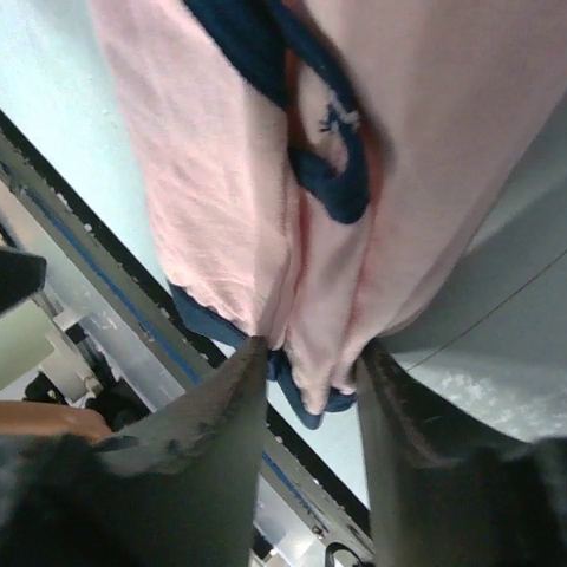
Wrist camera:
The arm's lateral step to align the jaws with the pink cloth @ (464, 67) is 19 mm to the right.
